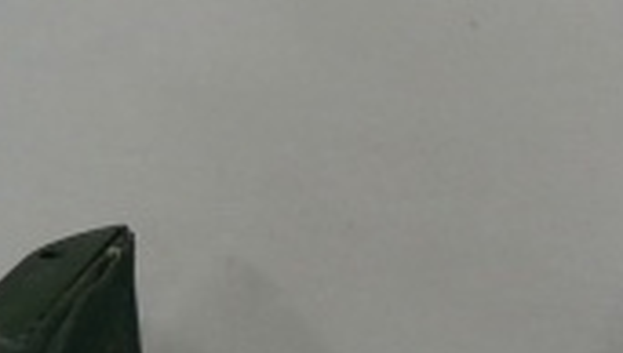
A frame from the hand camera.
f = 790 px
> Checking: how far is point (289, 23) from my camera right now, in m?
Depth: 0.14 meters.
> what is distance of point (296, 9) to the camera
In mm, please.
It's about 142 millimeters away.
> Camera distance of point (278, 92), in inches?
Depth: 5 inches.
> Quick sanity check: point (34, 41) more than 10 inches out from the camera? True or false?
false
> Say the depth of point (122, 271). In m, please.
0.08 meters.
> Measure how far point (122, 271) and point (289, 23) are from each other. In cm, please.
That's roughly 7 centimeters.
